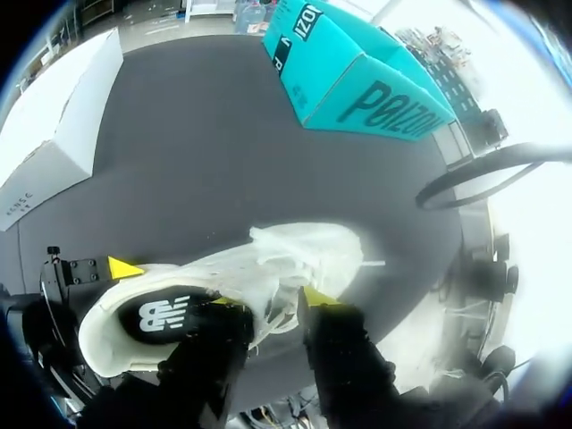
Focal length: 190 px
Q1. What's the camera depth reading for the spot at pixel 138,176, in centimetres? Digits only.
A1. 18.0

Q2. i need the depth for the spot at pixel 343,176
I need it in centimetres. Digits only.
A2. 27.8

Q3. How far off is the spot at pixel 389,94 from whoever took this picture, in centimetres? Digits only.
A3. 19.8

